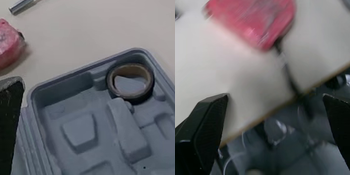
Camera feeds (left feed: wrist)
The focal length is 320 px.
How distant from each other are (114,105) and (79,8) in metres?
0.16

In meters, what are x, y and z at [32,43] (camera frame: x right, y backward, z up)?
(-0.062, -0.366, 0.050)

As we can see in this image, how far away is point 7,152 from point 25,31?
0.31m

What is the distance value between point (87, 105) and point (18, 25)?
158 mm

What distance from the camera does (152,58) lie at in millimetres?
293

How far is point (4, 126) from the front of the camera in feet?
0.29

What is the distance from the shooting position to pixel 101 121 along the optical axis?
0.908 feet

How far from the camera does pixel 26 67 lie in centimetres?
34.3

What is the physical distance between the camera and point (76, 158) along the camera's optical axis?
0.849 ft

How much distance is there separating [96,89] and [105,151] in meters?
0.06

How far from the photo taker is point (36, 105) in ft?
0.96

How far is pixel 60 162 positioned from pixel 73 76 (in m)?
0.08

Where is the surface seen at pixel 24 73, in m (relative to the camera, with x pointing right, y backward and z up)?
(-0.065, -0.337, 0.015)

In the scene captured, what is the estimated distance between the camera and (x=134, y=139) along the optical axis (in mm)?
252

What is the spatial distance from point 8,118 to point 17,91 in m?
0.01

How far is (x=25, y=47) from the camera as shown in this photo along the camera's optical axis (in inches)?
14.30

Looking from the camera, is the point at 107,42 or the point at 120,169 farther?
the point at 107,42

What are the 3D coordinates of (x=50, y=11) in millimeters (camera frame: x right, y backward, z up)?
(-46, -397, 94)

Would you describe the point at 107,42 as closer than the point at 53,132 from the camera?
No

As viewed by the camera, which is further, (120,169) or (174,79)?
(174,79)

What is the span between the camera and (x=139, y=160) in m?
0.24
